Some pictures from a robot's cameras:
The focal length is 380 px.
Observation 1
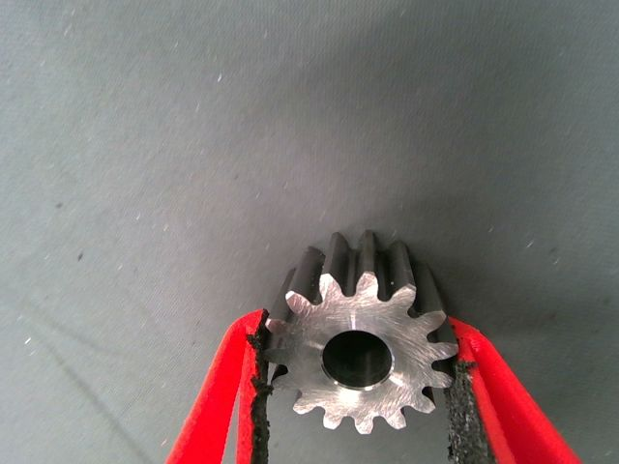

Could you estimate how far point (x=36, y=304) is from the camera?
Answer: Approx. 0.120 meters.
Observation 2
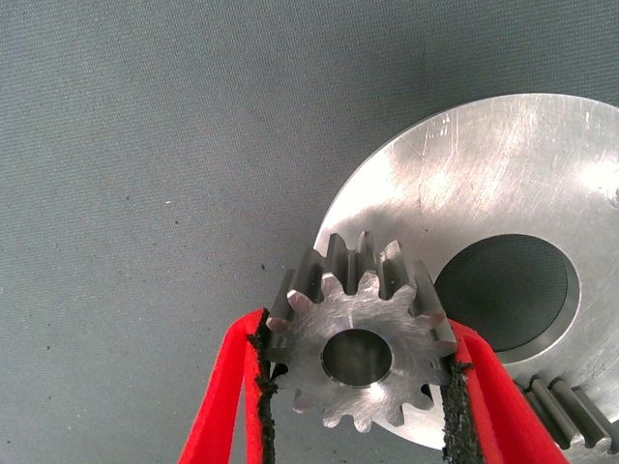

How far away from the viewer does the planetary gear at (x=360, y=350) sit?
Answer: Approx. 0.084 meters.
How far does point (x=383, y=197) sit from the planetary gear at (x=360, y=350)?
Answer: Approx. 0.052 meters.
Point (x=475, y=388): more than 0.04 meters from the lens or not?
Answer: Yes.
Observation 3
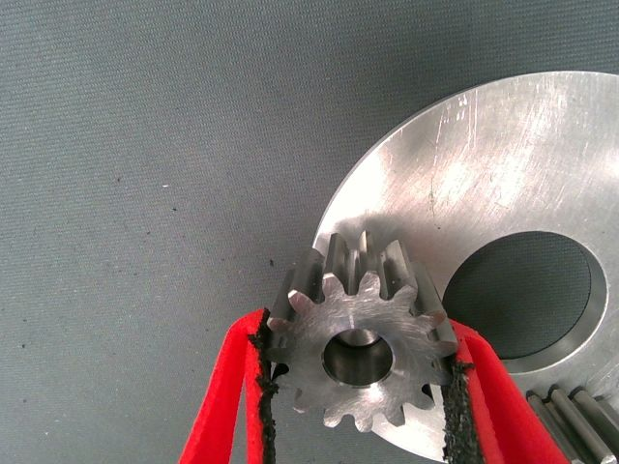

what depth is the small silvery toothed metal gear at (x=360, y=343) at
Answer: Approx. 0.091 meters.
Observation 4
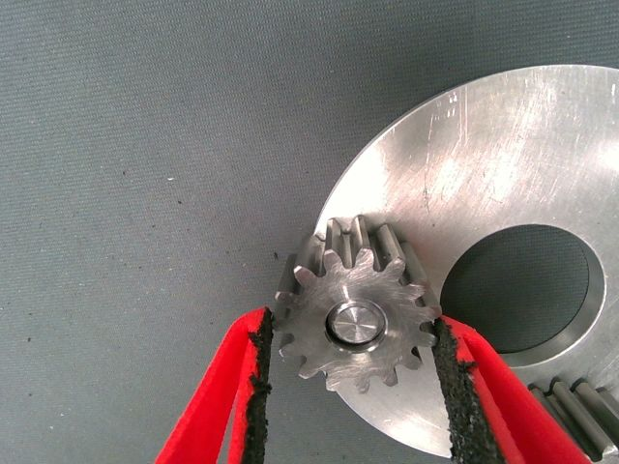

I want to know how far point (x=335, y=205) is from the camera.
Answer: Approx. 0.108 meters.
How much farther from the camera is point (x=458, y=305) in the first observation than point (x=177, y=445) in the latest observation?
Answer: 0.038 meters.
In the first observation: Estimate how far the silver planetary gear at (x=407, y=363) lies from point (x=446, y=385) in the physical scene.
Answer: Approx. 0.011 meters.
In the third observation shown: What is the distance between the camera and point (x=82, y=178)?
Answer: Approx. 0.115 meters.
